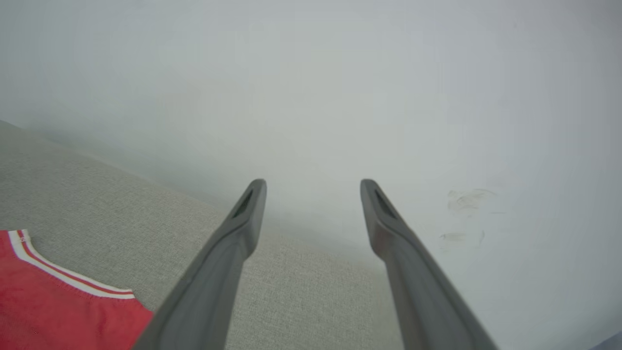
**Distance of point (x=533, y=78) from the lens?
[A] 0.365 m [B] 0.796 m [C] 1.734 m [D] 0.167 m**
[A]

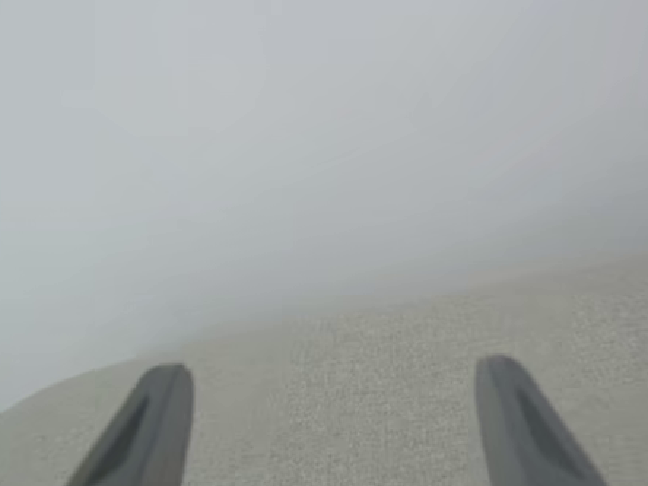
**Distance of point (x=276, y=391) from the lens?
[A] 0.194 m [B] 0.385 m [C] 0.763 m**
[B]

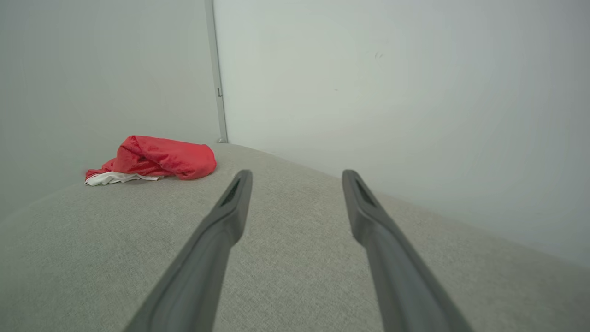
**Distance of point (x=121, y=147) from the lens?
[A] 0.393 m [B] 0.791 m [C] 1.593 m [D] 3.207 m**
[A]

